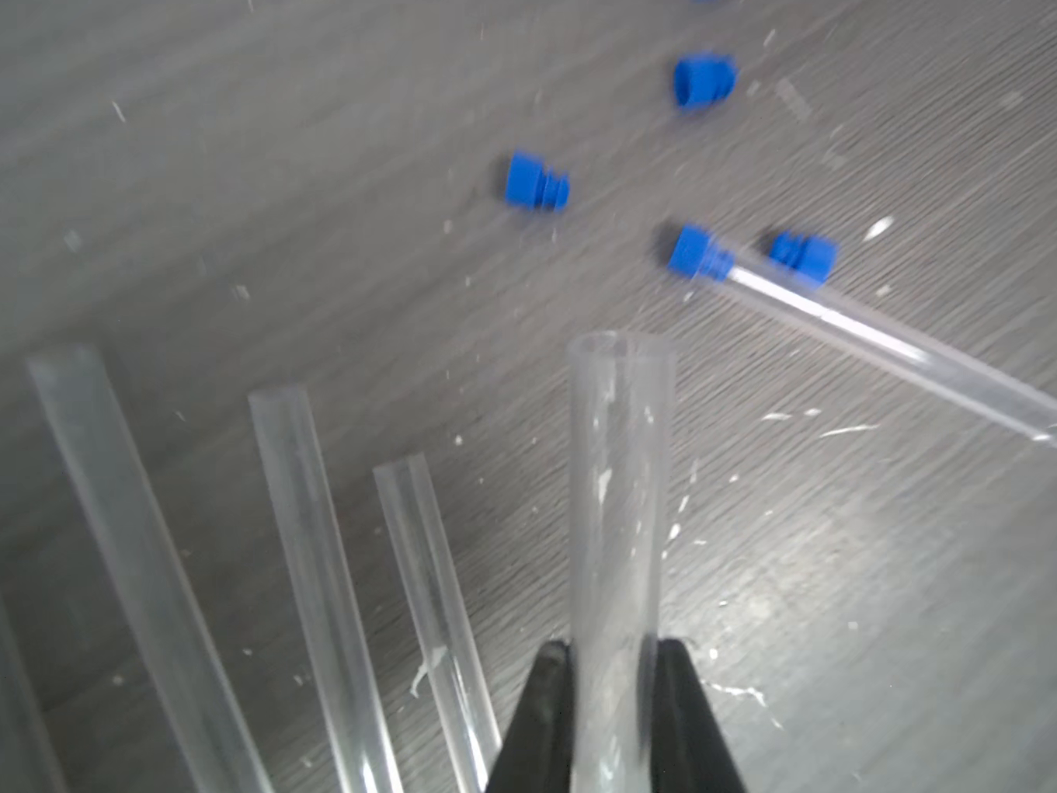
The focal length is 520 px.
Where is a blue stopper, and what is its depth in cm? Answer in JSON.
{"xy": [705, 76], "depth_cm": 18.7}
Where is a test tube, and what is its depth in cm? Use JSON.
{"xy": [68, 373], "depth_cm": 16.1}
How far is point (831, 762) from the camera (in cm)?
17.1
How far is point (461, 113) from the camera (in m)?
0.185
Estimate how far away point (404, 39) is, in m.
0.186
